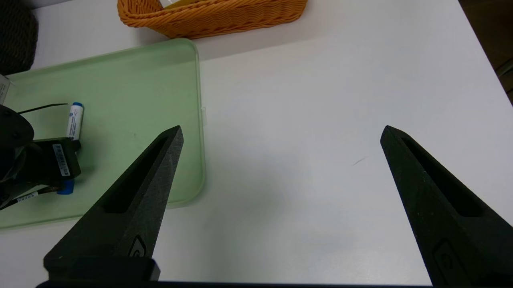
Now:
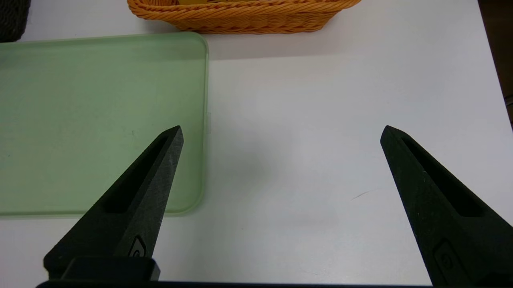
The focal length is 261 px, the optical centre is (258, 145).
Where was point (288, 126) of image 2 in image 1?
[279, 109]
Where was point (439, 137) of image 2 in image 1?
[429, 99]
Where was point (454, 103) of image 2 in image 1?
[439, 65]
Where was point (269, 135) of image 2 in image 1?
[262, 119]
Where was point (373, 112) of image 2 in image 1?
[360, 85]
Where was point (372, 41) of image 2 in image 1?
[350, 21]
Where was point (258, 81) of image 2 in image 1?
[246, 73]
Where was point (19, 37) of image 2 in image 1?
[29, 68]
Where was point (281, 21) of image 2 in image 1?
[259, 14]
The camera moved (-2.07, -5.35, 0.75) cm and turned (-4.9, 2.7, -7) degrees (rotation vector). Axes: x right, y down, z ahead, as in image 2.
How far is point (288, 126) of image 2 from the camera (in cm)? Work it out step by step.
Match in image 1: (279, 109)
Lens distortion: small
Without the rotation = (279, 109) rotated by (4.9, -2.7, 7) degrees = (273, 88)
Shift in y = 88 - 126 = -38 px
Pixels from centre = 88 - 145 = -57 px
Depth = (focal length · move down - pixels from centre · move ahead) / shift = (261 · (-5.35) - (-57) · 0.75) / (-38) = (-1396.35 - (-42.75)) / (-38) = -1353.6 / (-38) = 35.6 cm
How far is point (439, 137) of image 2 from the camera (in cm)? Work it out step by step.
Match in image 1: (429, 99)
Lens distortion: small
Without the rotation = (429, 99) rotated by (4.9, -2.7, 7) degrees = (420, 98)
Shift in y = 98 - 137 = -39 px
Pixels from centre = 98 - 145 = -47 px
Depth = (focal length · move down - pixels from centre · move ahead) / shift = (261 · (-5.35) - (-47) · 0.75) / (-39) = (-1396.35 - (-35.25)) / (-39) = -1361.1 / (-39) = 34.9 cm
